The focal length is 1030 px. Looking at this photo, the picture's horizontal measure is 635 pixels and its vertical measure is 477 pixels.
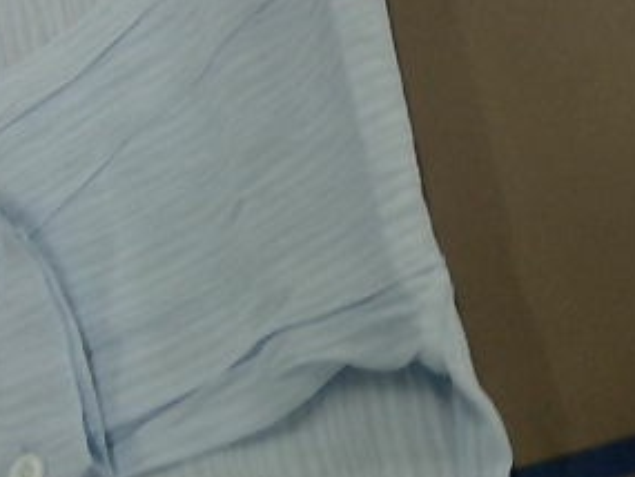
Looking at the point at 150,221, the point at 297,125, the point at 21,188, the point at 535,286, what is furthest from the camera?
the point at 21,188

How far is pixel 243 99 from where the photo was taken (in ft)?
1.064

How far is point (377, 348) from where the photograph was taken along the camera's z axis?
0.929ft

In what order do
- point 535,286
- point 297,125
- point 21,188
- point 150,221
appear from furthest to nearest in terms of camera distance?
point 21,188 > point 150,221 > point 297,125 > point 535,286

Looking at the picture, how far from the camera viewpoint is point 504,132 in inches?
11.60

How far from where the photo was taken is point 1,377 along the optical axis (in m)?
0.347

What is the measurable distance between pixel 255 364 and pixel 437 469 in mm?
62

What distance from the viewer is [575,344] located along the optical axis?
27.7cm

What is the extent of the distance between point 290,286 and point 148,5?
0.381 feet

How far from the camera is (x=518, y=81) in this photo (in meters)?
0.296

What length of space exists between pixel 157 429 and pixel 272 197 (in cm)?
7.9

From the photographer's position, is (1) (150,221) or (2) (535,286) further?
(1) (150,221)

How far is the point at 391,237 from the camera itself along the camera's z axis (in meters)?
0.284

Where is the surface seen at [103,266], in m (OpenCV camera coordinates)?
(-0.069, 0.009, 0.339)

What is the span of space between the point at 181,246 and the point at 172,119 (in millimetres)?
43

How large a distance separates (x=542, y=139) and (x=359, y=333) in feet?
0.249

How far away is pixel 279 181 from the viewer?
0.311 m

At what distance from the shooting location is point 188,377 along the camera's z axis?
0.318 metres

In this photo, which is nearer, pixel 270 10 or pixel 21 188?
pixel 270 10

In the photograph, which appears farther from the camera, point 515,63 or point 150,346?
point 150,346

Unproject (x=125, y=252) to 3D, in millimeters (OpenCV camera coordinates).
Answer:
(-61, 5, 337)

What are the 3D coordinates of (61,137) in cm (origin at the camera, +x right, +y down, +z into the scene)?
(-8.6, -3.4, 35.5)

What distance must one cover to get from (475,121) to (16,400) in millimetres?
172
